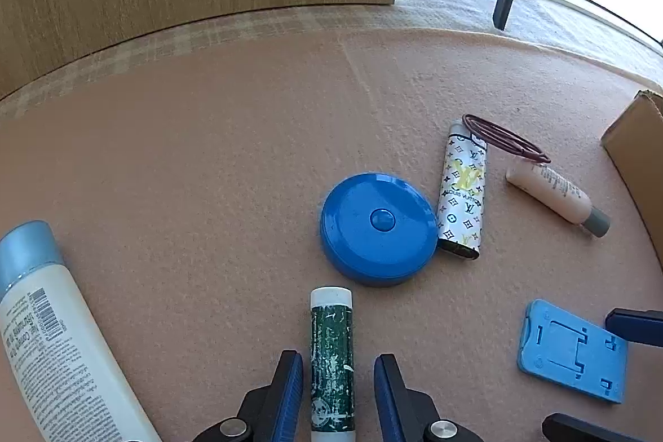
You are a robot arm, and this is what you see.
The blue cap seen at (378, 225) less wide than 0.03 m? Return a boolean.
false
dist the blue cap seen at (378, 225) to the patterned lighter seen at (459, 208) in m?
Approximately 0.043 m.
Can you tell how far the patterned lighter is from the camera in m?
Estimated at 0.151 m.
